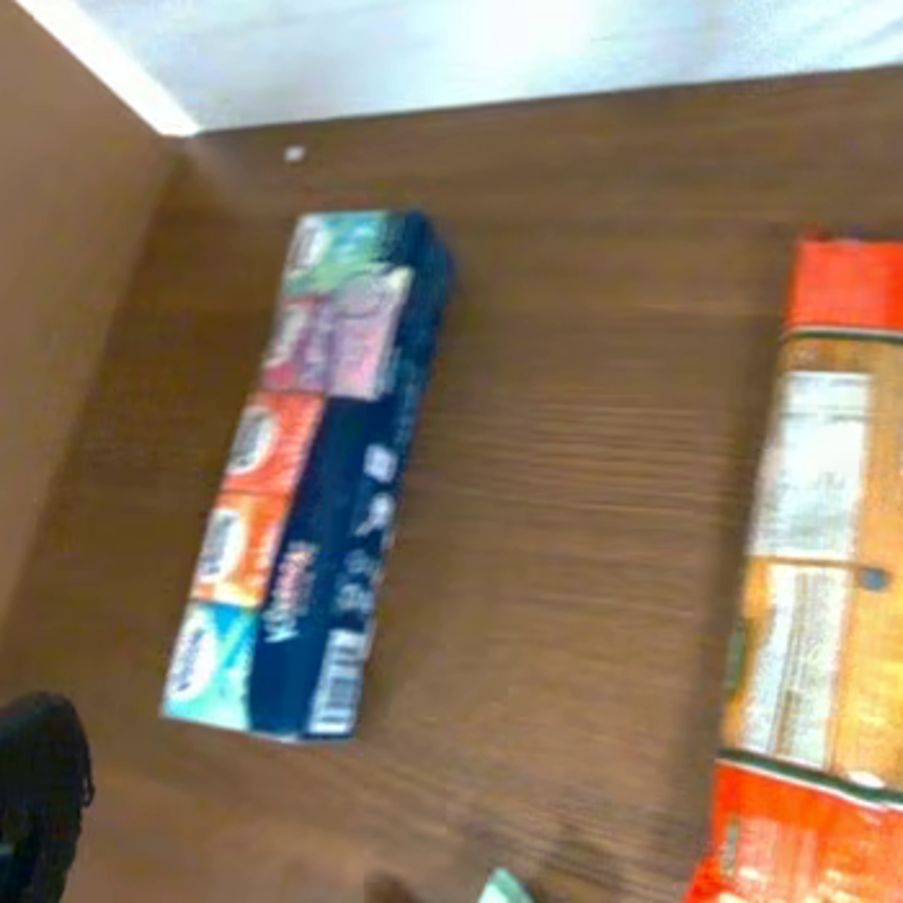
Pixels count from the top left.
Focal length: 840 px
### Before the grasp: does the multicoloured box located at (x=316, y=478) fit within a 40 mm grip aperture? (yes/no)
no

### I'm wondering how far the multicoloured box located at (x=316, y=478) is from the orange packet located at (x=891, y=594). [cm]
about 25.1 cm

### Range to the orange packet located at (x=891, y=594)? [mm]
about 315 mm

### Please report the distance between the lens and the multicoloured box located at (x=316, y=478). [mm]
about 390 mm

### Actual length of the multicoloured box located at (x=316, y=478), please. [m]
about 0.262 m

